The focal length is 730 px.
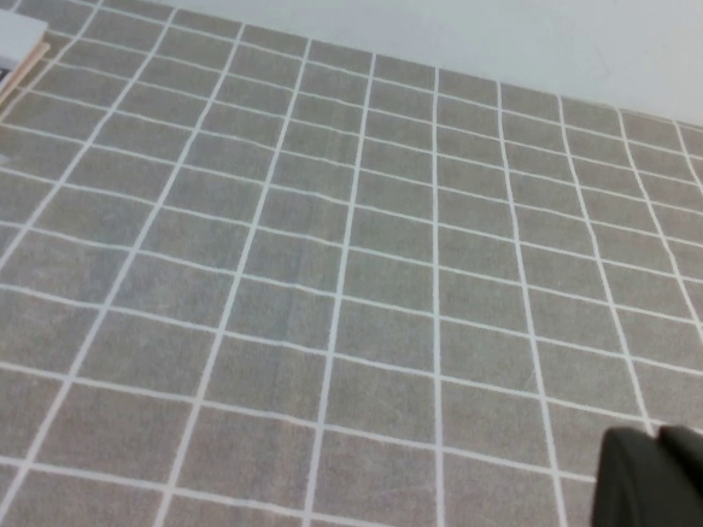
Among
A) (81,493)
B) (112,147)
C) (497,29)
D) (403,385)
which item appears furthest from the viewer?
(497,29)

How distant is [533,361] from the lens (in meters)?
0.345

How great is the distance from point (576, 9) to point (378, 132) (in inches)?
7.28

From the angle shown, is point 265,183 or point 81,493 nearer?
point 81,493

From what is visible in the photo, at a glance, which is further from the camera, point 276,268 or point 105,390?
point 276,268

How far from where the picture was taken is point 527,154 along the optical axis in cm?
49.3

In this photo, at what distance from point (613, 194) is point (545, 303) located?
13.7 centimetres

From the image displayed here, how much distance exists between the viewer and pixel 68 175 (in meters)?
0.372

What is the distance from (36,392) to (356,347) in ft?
0.427

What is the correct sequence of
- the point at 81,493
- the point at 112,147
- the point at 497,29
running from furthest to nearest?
the point at 497,29
the point at 112,147
the point at 81,493

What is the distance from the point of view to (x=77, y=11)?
0.499m

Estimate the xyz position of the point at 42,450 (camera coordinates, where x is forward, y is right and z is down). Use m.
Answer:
(0.256, -0.107, 0.065)

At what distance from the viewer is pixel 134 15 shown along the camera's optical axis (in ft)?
1.686

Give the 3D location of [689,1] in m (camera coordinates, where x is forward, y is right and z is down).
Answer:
(0.527, 0.240, -0.186)

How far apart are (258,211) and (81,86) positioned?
142 millimetres

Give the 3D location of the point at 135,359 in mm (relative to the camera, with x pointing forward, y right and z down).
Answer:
(294, -86, 39)

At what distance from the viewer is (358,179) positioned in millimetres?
428

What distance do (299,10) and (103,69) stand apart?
15.6 centimetres

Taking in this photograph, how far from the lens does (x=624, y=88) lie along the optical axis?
0.569 m

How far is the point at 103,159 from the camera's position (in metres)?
0.388

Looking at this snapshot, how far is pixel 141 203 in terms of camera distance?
1.210ft

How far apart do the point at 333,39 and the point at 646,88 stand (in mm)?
243

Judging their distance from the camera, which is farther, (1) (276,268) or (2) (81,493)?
(1) (276,268)
